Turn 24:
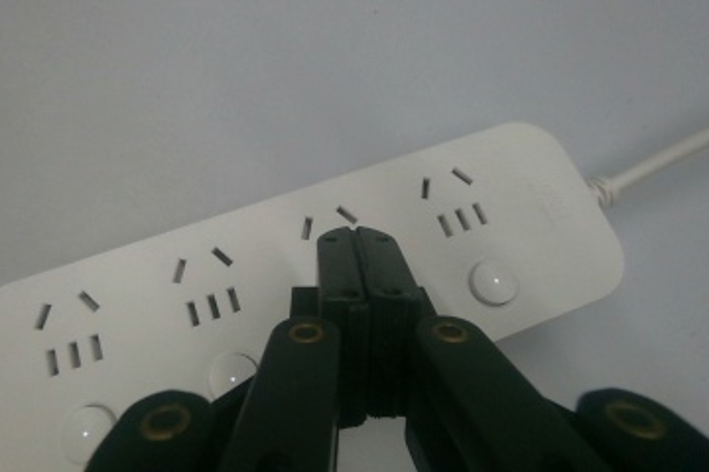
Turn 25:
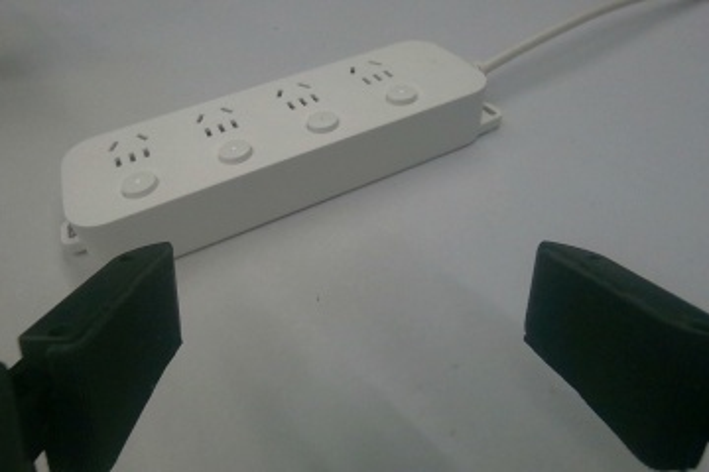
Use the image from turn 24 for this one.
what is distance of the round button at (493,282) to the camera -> Depth: 13.2 centimetres.
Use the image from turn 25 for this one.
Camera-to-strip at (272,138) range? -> I'd say 19.2 centimetres.
